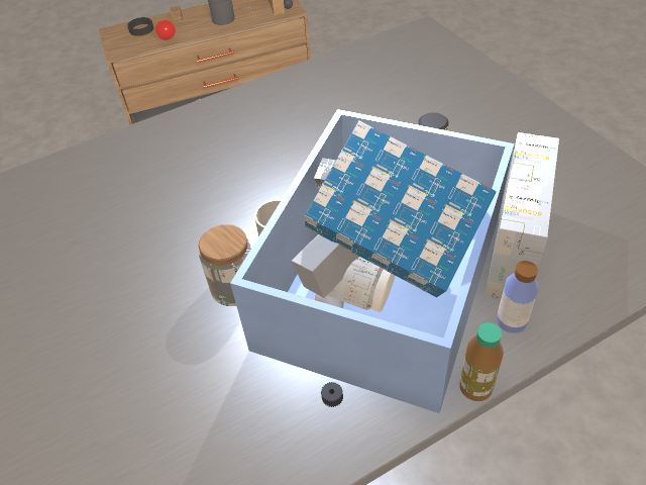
Q1. What distance is the block near (322, 265) from the camera at?
(A) 1.456 m
(B) 0.862 m
A1. B

Q2. what is distance of the spot at pixel (105, 321) to the camera
(A) 1.021 m
(B) 6.054 m
(C) 3.344 m
(D) 1.847 m
A2. A

Q3. So how far away from us is the spot at pixel (271, 294) in this picture?
(A) 1.603 m
(B) 0.218 m
(C) 0.423 m
(D) 0.824 m
A3. D

Q4. what depth is the box near (524, 208) at
(A) 7.897 m
(B) 1.872 m
(C) 3.845 m
(D) 0.911 m
A4. D

Q5. At what distance from the camera does the spot at pixel (277, 268) appear?
(A) 0.961 m
(B) 3.680 m
(C) 1.880 m
A5. A

